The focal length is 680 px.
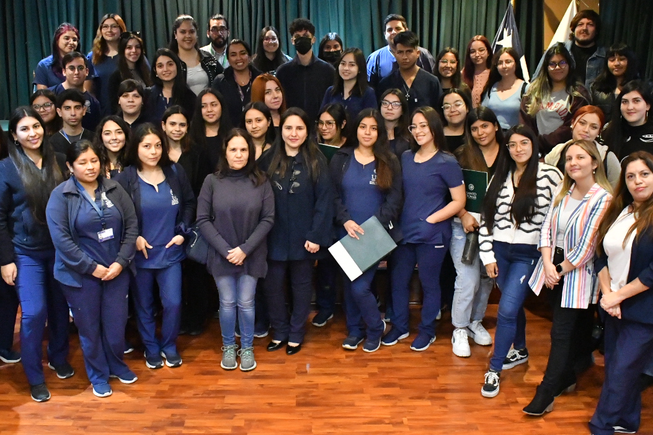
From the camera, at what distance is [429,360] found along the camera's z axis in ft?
14.0

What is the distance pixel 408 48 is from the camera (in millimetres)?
4682

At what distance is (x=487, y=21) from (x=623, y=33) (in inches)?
56.1

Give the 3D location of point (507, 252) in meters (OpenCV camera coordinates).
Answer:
(1.02, 0.20, 3.83)

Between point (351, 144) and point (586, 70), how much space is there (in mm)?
2153

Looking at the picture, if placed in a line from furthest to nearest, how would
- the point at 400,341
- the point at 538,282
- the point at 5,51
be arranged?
the point at 5,51 → the point at 400,341 → the point at 538,282

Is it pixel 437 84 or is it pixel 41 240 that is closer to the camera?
pixel 41 240

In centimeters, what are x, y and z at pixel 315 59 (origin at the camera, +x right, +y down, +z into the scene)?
(-8, -117, 506)

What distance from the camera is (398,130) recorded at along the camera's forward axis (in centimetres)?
433

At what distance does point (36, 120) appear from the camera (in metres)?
3.69

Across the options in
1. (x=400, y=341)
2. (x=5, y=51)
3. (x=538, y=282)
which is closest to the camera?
(x=538, y=282)

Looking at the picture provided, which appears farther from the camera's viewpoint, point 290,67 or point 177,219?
point 290,67

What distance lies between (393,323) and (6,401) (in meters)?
2.35

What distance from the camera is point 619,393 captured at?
3.31 metres

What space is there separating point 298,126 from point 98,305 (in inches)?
60.3

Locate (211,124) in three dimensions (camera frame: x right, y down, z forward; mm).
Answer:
(-728, -589, 4338)

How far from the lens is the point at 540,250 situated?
361cm

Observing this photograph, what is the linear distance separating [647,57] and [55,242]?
196 inches

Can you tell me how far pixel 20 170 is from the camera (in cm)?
367

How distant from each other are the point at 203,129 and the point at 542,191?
2093 millimetres

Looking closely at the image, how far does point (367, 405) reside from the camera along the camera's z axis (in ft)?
12.4

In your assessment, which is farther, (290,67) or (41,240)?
(290,67)

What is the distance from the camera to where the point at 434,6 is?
7.12 m
